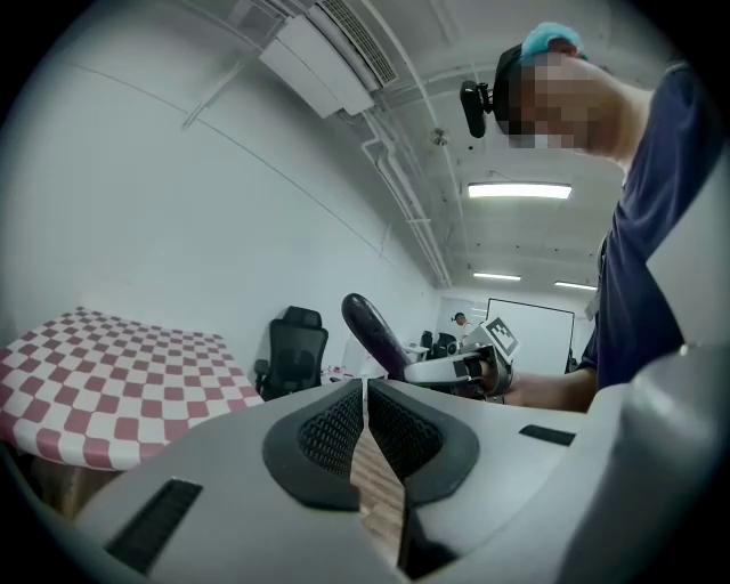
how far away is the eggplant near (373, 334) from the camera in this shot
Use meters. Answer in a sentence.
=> The eggplant near (373, 334) sits 0.21 metres from the camera.
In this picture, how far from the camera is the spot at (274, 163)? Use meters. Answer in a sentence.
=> From the viewpoint of this photo, the spot at (274, 163) is 1.15 metres away.
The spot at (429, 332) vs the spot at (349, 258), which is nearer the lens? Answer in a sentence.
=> Of the spot at (429, 332) and the spot at (349, 258), the one in front from the camera's view is the spot at (349, 258).
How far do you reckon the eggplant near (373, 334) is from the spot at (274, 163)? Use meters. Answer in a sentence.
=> The eggplant near (373, 334) and the spot at (274, 163) are 1.66 metres apart.
